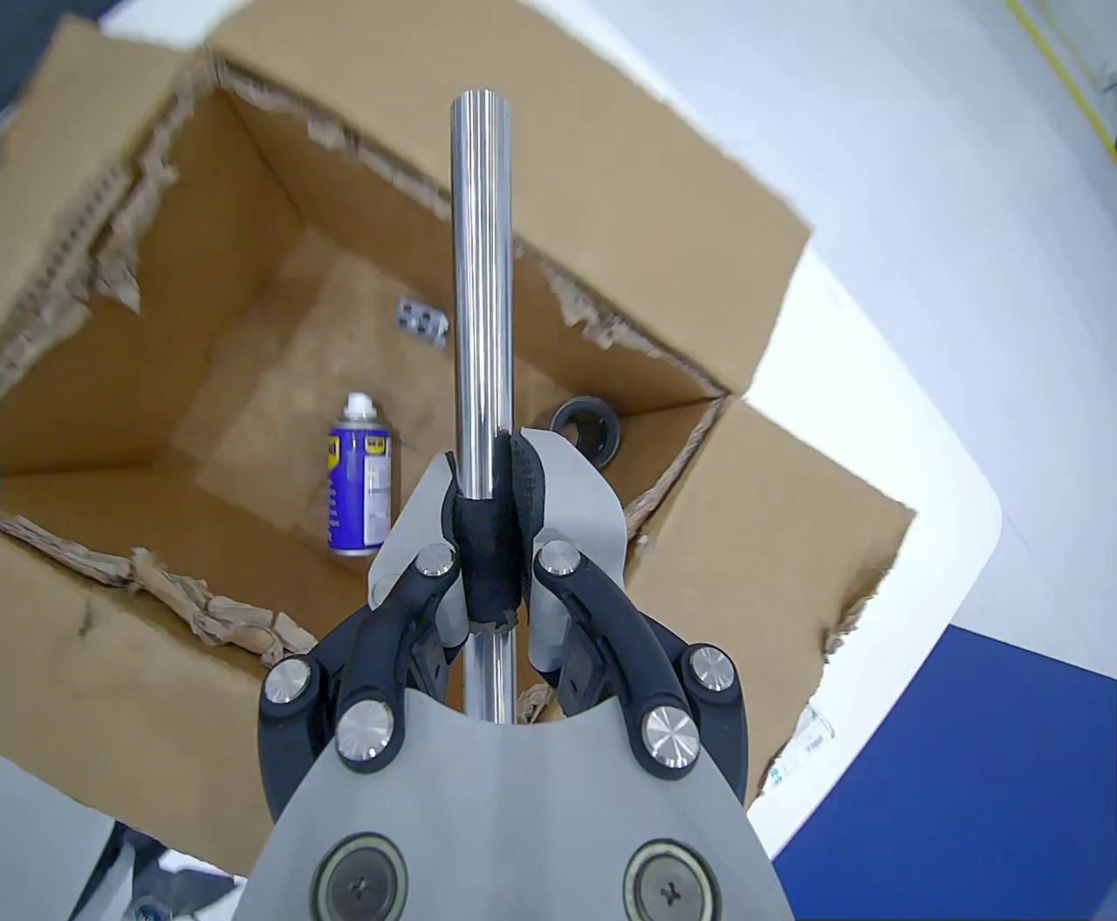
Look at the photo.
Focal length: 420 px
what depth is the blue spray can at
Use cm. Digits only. 29.8
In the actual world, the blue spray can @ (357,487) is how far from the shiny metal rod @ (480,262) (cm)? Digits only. 23.4
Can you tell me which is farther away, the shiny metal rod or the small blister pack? small blister pack
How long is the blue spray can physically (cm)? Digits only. 11.7
